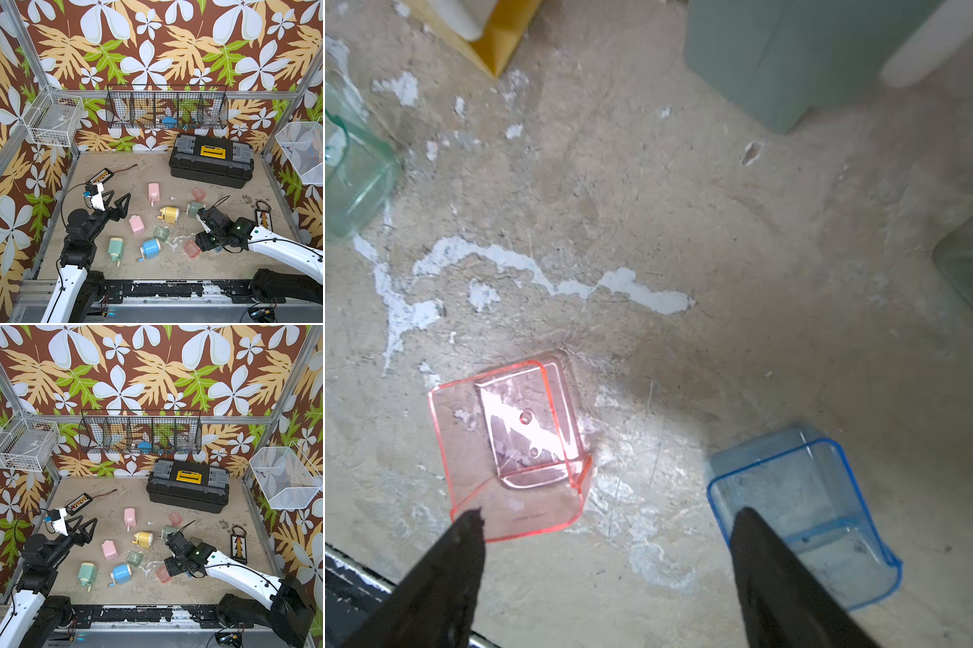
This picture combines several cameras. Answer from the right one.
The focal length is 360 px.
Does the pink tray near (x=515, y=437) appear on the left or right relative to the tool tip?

I'd say left.

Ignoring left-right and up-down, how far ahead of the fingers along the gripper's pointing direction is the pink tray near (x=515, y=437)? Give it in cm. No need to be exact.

7cm.

